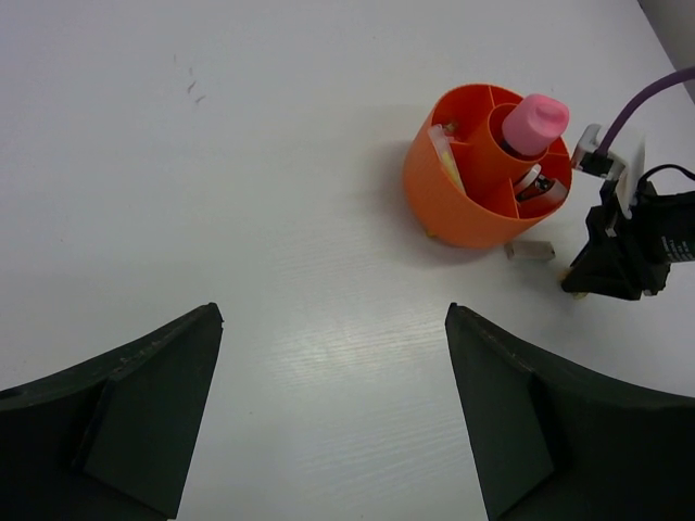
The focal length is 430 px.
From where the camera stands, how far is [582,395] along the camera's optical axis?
68 millimetres

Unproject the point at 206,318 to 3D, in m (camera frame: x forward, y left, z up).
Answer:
(0.136, 0.046, -0.018)

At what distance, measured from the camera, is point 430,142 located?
0.367 metres

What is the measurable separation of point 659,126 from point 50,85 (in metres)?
0.749

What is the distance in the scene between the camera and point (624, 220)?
0.367 m

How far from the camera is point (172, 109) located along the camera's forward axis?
0.415 metres

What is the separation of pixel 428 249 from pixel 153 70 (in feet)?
1.085

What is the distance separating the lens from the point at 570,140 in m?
0.542

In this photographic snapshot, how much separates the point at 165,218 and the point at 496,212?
11.72 inches

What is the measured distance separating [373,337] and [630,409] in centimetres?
33.9

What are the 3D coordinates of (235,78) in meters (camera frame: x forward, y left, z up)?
(0.445, 0.122, 0.192)

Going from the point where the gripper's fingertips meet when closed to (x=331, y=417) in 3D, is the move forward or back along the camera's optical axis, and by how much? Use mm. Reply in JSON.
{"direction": "forward", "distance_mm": 206}

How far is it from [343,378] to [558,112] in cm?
27.6

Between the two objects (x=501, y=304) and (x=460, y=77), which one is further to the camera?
(x=460, y=77)

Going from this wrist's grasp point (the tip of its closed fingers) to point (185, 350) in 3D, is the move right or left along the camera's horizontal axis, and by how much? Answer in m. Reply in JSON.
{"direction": "left", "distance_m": 0.040}

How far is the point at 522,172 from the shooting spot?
368 millimetres

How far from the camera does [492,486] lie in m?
0.104

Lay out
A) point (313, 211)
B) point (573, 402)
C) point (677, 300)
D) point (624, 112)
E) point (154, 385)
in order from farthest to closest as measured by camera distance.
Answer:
point (677, 300)
point (313, 211)
point (624, 112)
point (154, 385)
point (573, 402)

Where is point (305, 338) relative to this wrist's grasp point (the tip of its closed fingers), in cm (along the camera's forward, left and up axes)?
(22.3, 3.3, -4.9)

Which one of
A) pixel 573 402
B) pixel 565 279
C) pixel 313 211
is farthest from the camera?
pixel 565 279

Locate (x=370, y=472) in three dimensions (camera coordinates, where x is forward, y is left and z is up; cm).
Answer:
(34.8, -1.6, -17.4)

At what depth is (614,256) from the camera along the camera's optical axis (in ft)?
1.239

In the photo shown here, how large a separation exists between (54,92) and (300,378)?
1.133ft

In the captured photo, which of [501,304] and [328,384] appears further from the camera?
[501,304]

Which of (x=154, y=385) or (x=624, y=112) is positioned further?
(x=624, y=112)

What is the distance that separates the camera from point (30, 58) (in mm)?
395

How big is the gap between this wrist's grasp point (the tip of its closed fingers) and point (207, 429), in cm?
23.6
